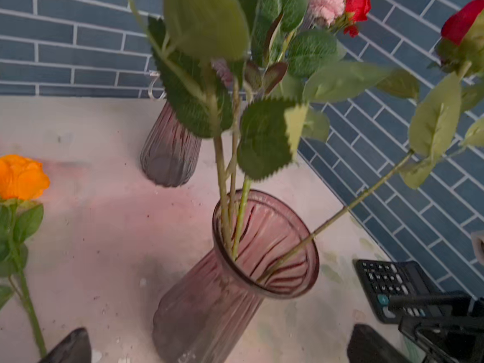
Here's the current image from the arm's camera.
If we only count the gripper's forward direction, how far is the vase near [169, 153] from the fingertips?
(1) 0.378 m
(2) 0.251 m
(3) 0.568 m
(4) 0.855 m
(1)
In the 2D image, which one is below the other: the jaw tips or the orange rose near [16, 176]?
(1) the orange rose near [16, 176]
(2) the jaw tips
(2)
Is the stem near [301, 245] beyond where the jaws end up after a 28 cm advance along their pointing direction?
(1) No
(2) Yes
(1)
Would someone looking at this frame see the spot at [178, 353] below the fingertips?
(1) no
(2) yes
(2)
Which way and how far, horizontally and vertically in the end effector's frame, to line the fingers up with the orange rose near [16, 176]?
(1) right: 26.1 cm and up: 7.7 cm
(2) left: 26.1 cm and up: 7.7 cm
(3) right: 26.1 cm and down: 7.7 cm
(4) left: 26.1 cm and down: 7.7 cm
(4)
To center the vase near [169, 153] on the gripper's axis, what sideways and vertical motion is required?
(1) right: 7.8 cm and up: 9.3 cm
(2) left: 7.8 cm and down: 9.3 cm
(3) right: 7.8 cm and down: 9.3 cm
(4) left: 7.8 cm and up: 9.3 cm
(2)
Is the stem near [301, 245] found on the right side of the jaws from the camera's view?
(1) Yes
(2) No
(1)
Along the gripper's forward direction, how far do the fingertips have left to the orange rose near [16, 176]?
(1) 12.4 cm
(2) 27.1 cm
(2)
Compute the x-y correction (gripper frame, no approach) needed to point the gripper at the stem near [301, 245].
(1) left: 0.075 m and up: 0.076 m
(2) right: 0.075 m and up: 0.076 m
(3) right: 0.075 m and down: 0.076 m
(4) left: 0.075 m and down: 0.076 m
(3)
